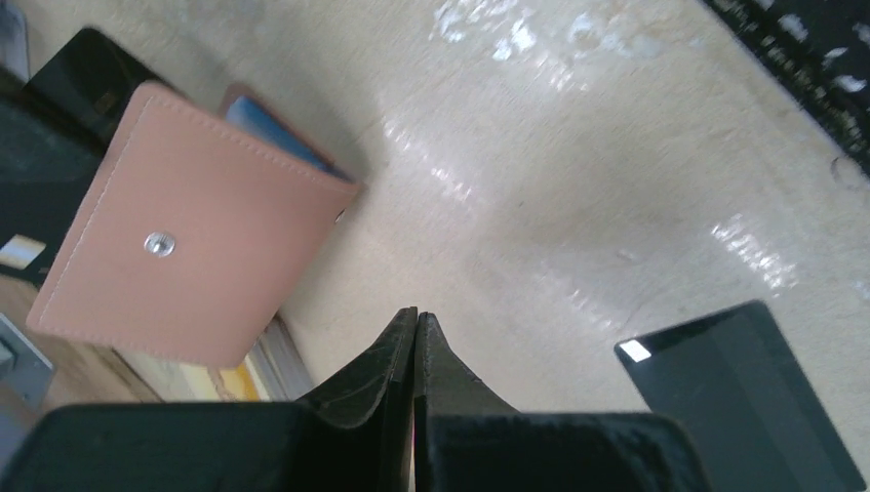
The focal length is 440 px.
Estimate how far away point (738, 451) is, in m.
0.170
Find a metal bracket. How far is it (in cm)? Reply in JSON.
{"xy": [26, 366], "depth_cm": 36.5}
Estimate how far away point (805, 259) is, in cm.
13.6
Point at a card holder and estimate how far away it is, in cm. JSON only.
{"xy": [203, 222], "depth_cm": 15.4}
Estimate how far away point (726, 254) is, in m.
0.144
